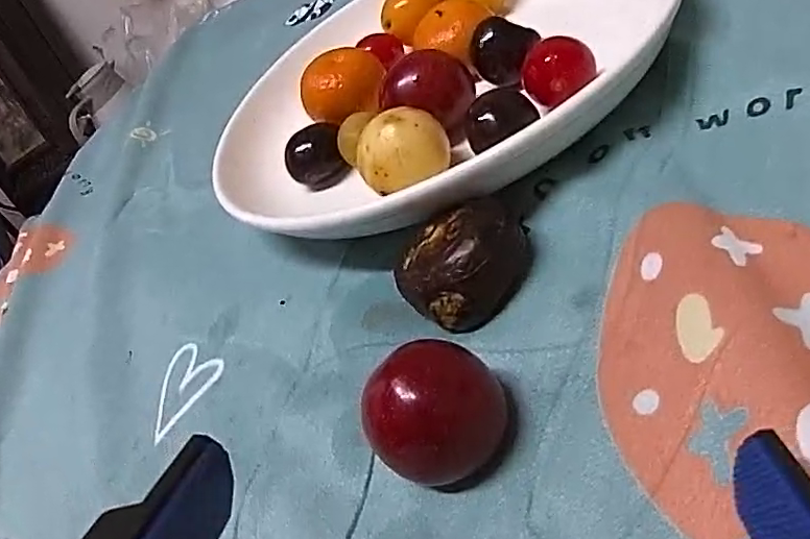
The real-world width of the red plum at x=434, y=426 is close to 4.0 centimetres.
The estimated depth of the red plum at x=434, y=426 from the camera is 15.4 centimetres.
